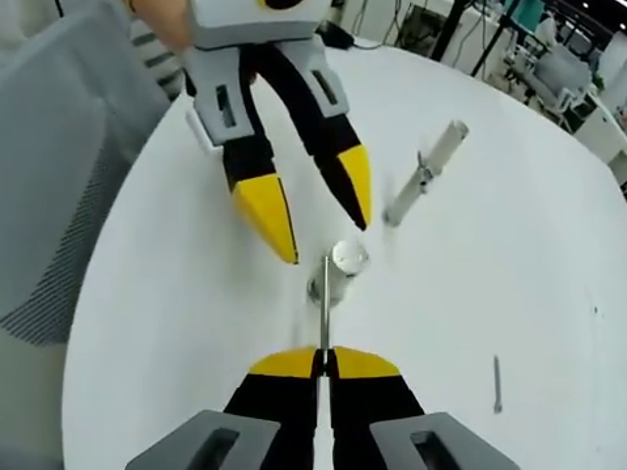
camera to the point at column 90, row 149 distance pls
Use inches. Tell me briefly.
That's 7.0 inches.
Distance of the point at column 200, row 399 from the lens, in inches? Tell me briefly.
The camera is 5.7 inches from the point at column 200, row 399.
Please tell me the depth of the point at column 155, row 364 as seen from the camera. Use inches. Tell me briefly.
Approximately 5.8 inches.
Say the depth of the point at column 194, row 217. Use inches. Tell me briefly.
Approximately 7.9 inches.
